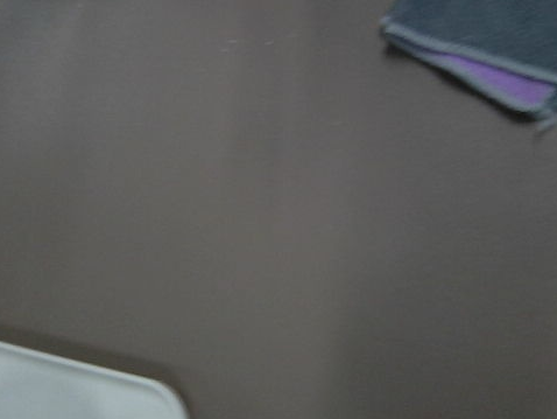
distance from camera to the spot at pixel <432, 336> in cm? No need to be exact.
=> 30 cm
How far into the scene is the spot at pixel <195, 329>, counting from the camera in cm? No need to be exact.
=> 35 cm
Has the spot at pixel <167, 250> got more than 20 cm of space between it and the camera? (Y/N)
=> Y
